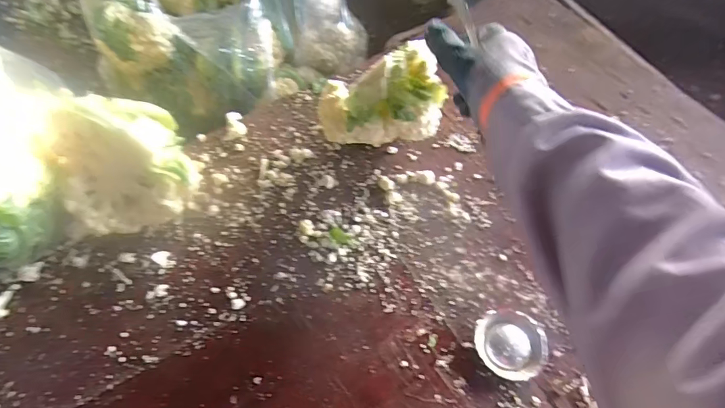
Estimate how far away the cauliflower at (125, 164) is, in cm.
48.5
